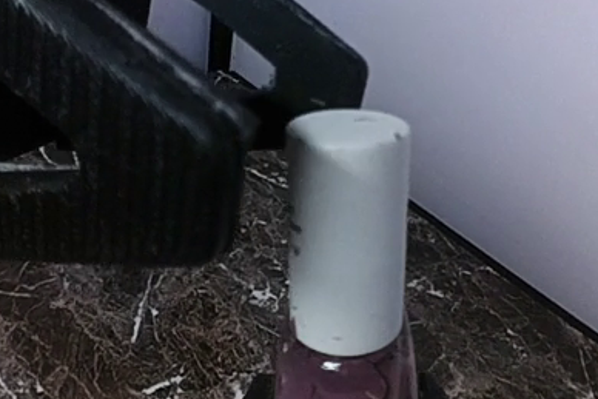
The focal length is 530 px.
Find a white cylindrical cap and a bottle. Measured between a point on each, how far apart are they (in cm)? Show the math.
White cylindrical cap: at (347, 156), depth ≈ 5.9 cm
Bottle: at (347, 379), depth ≈ 6.7 cm
Difference in the image plane ≈ 3.1 cm
Depth difference = 6.7 - 5.9 = 0.8 cm
Total distance = sqrt(difference in the image plane^2 + depth difference^2) = sqrt(3.1^2 + 0.8^2) = 3.2 cm
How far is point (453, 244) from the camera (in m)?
0.641
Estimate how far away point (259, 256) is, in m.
0.566
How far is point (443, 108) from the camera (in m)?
0.646
